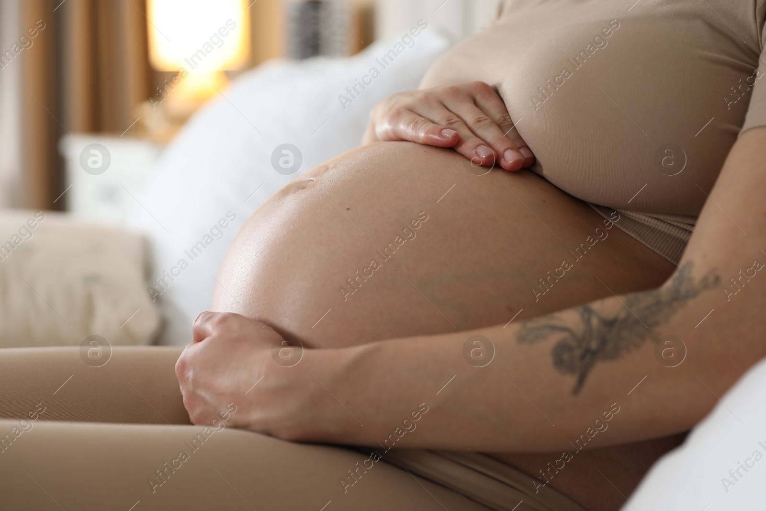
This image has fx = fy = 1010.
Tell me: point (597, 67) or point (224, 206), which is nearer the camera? Point (597, 67) is nearer.
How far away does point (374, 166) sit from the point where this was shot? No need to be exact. Looks like 87 centimetres.
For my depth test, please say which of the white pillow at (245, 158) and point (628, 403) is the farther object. The white pillow at (245, 158), I'd say.
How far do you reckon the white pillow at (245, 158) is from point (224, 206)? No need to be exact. Just about 7 centimetres.
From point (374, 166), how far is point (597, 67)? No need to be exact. Estimated: 20 centimetres.
